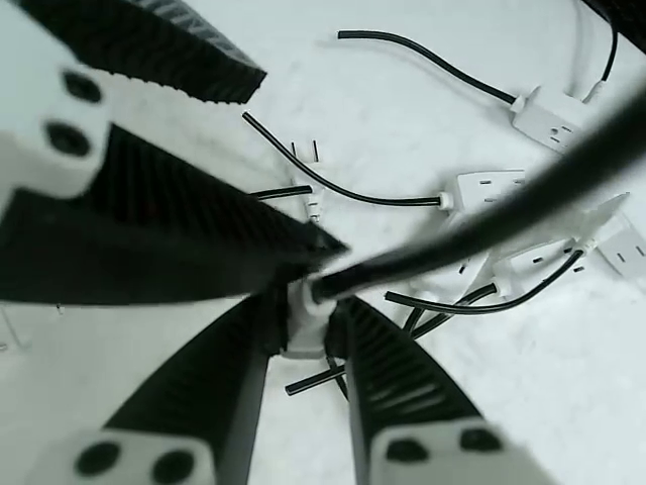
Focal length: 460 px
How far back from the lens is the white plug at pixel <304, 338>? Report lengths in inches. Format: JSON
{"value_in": 4.9}

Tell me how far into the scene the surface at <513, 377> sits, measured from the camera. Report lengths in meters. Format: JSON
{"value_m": 0.249}

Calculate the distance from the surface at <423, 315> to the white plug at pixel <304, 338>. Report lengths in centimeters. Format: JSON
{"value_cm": 14.2}

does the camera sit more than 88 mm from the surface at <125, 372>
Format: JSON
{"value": true}

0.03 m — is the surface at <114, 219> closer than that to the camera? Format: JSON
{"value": false}

